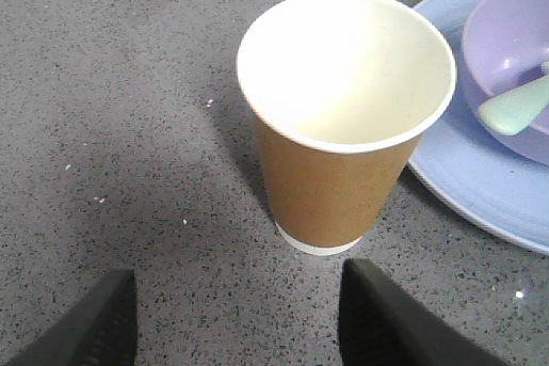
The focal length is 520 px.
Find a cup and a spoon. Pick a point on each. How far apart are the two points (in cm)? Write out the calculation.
Cup: pixel (345, 72), depth ≈ 25.8 cm
Spoon: pixel (506, 113), depth ≈ 25.7 cm
Gap across the image ≈ 8.1 cm
Depth gap = 25.8 - 25.7 = 0.1 cm
Total distance = √(gap across the image² + depth gap²) = √(8.1² + 0.1²) = 8.1 cm
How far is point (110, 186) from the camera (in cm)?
34.5
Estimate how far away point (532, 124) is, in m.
0.275
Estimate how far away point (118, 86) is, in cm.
39.2
